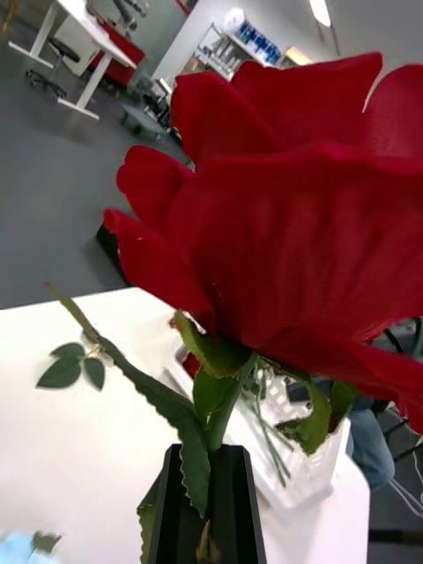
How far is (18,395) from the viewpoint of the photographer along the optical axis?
1.488 ft

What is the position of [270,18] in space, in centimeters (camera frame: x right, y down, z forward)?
(94.9, -414.4, 536.6)

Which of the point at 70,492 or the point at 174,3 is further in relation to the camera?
the point at 174,3

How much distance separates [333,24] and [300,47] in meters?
0.660

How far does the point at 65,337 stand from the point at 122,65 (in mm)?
6335

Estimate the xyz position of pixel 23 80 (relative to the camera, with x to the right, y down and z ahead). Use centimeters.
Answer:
(-194.2, -210.8, 356.3)

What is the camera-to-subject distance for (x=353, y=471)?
86.2 cm

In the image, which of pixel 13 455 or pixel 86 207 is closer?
pixel 13 455

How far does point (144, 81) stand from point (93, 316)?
21.523 ft

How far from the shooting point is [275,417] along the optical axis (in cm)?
78.9

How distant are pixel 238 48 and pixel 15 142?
456.0 cm

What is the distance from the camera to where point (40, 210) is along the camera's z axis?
2155 mm

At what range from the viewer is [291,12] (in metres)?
5.271

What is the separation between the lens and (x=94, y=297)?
693mm

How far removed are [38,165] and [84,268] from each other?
1.070 m

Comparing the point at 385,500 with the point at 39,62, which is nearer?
the point at 385,500

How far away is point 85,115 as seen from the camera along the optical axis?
402.9 centimetres

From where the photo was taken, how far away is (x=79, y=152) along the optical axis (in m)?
3.174

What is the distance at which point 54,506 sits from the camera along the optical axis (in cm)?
39.0

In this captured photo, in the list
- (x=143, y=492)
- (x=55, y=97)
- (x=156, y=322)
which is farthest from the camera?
(x=55, y=97)

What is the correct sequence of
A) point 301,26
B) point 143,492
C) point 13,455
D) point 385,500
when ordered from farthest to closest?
1. point 301,26
2. point 385,500
3. point 143,492
4. point 13,455

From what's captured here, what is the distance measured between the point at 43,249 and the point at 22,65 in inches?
127.10

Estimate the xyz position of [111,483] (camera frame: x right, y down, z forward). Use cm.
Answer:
(-12.9, 26.5, 45.0)
